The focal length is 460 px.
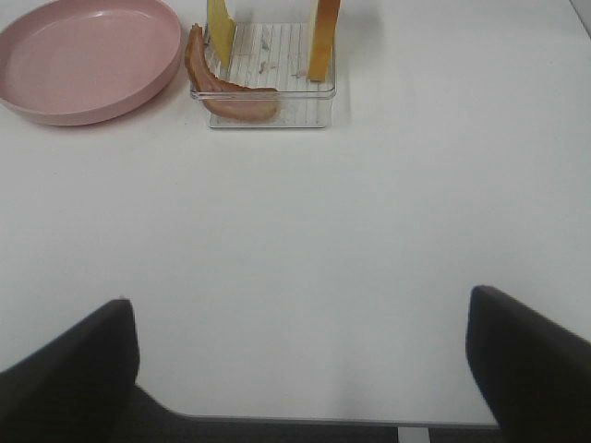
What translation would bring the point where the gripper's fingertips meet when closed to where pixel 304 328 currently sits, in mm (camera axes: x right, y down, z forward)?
(6, 56, 205)

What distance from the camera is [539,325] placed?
9.5 cm

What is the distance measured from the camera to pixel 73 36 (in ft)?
1.70

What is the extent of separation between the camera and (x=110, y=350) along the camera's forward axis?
0.10m

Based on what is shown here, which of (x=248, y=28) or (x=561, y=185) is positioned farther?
(x=248, y=28)

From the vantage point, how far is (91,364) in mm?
96

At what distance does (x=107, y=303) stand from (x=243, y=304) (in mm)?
97

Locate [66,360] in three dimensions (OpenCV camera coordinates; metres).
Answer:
(-0.043, 0.029, 0.087)

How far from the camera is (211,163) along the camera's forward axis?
0.41 meters

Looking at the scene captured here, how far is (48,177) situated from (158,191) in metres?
0.10

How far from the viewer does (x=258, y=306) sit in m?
0.34

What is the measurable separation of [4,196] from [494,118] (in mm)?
441

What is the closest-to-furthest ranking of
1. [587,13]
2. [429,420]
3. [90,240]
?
[429,420] < [90,240] < [587,13]

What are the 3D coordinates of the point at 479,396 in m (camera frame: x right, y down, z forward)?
(0.117, 0.122, 0.297)

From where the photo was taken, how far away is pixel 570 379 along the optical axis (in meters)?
0.08

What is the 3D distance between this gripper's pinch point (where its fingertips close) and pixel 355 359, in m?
0.21

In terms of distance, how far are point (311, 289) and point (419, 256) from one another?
0.285ft

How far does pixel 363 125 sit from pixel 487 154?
4.38 inches

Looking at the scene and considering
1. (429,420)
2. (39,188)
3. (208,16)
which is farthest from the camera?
(208,16)

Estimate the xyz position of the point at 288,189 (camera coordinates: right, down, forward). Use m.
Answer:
(-0.006, -0.013, 0.394)

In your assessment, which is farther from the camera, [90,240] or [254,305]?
[90,240]

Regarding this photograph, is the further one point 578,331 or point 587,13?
point 587,13

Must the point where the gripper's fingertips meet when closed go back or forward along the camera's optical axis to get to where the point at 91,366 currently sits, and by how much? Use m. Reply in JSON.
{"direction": "back", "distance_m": 0.025}

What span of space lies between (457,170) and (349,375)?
19.8 centimetres

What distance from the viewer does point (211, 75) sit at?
423 millimetres

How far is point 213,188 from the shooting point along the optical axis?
398mm

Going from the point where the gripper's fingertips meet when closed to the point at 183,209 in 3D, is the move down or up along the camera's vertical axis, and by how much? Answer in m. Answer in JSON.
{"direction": "up", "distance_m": 0.028}
